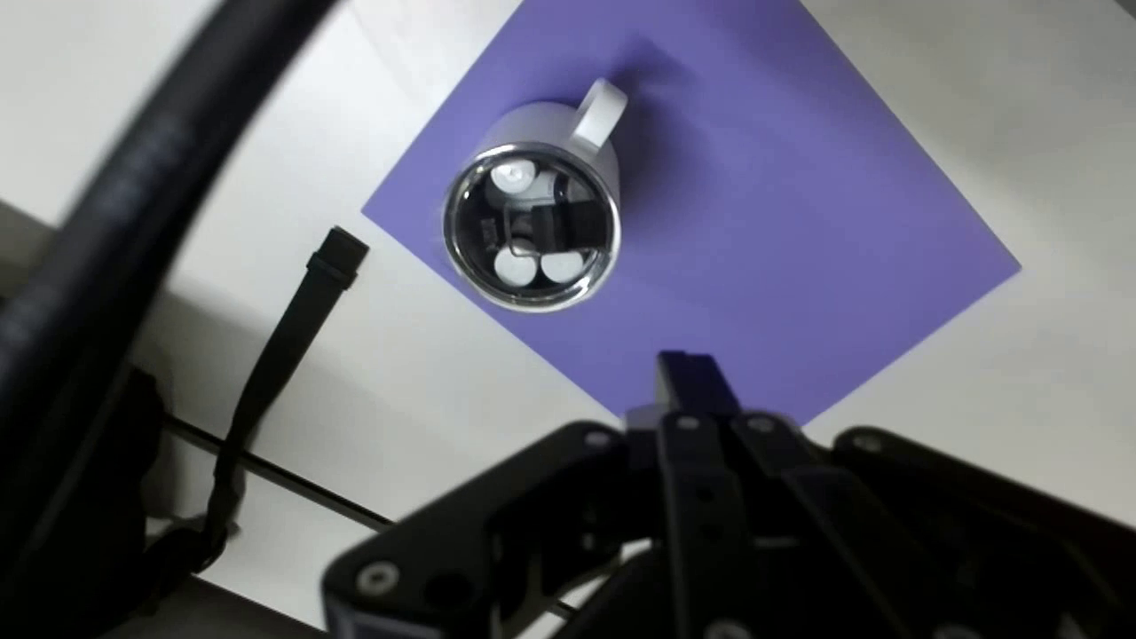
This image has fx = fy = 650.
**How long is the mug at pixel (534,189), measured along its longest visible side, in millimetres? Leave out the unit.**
115

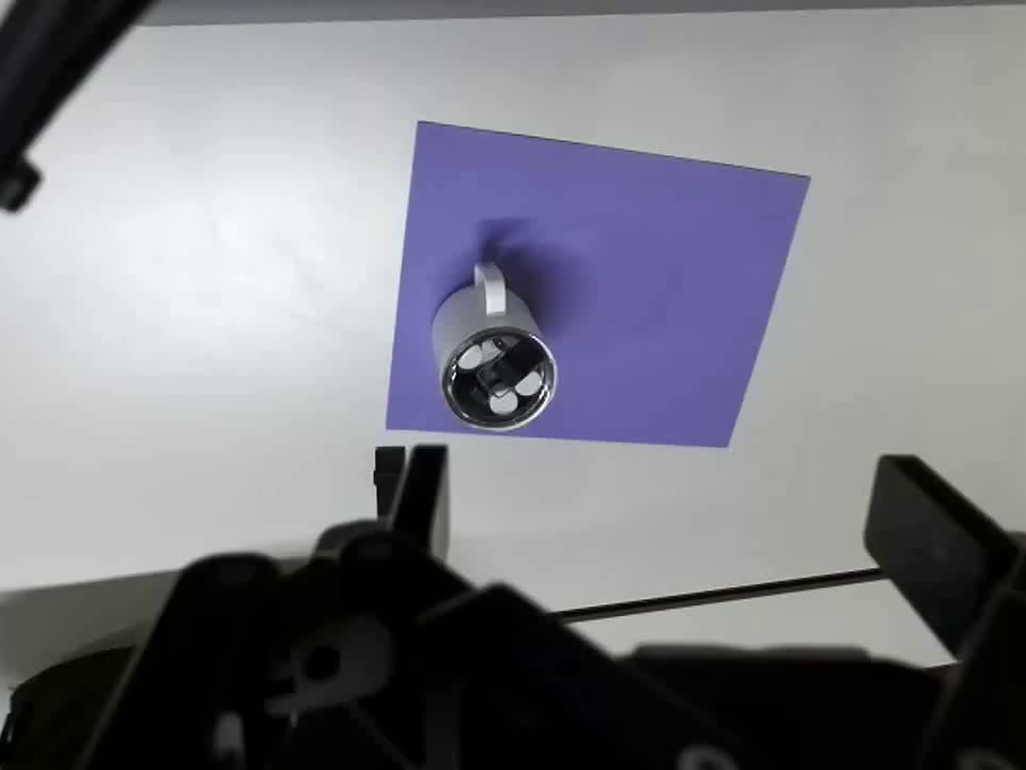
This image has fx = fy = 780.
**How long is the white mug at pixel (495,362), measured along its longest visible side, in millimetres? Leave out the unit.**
116

